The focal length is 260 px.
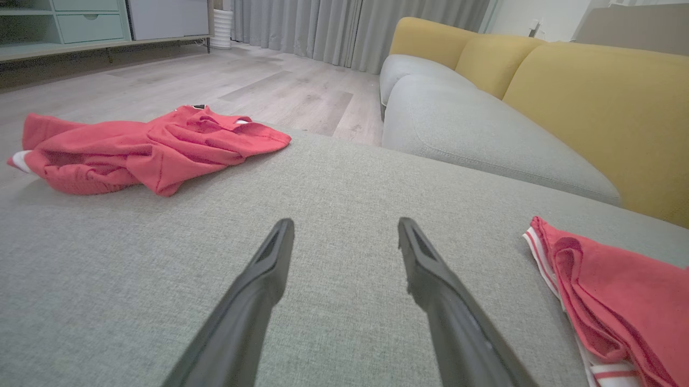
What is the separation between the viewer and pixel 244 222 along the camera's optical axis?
0.22 metres

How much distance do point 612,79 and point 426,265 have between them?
3.796ft

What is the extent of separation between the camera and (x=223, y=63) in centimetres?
224.5

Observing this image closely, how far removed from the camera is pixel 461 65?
2296 mm

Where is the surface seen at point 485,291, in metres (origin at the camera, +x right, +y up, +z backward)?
(0.111, -0.068, -0.206)

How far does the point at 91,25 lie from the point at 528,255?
2.23 metres

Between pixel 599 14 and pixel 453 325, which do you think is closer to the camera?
pixel 453 325

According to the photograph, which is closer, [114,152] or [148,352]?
[148,352]

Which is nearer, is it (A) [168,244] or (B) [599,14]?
(A) [168,244]

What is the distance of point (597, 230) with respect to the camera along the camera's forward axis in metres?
0.32

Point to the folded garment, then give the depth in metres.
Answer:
(619, 301), 0.185 metres

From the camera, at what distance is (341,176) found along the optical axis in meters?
0.31

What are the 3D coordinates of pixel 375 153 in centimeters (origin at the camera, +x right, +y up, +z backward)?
(4.7, 7.9, -40.1)

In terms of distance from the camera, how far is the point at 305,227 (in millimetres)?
228

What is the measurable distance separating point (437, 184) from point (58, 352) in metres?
0.36

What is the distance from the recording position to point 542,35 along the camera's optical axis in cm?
171.8

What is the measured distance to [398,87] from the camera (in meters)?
1.30

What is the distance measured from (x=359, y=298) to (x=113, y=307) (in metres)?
0.15
